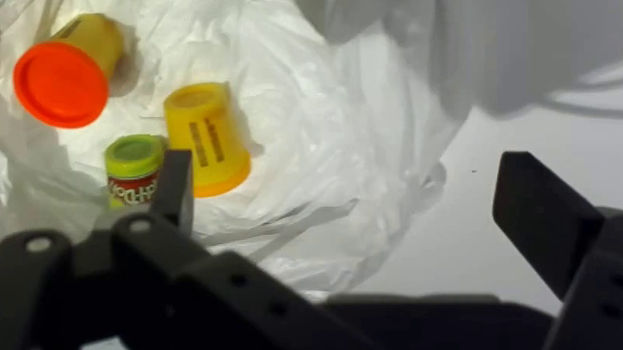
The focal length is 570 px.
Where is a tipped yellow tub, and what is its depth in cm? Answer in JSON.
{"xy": [206, 139], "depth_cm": 32.8}
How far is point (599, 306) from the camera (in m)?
0.086
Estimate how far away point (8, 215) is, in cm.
34.2
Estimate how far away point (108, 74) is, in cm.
30.6
